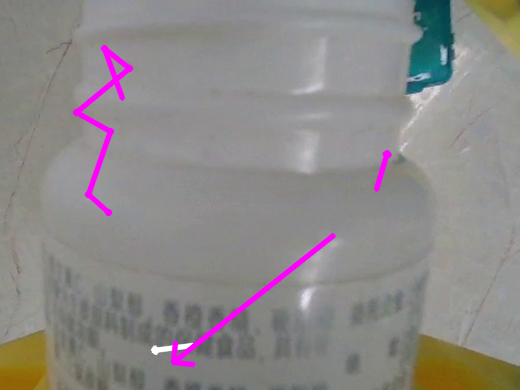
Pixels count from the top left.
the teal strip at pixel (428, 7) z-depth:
13.2 cm
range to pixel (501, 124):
17.3 cm
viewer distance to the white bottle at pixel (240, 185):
4.8 cm
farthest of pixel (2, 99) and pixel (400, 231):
pixel (2, 99)
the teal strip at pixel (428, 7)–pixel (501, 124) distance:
6.3 cm
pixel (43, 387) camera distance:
6.4 cm
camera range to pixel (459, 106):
16.8 cm
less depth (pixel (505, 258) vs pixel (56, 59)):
pixel (56, 59)
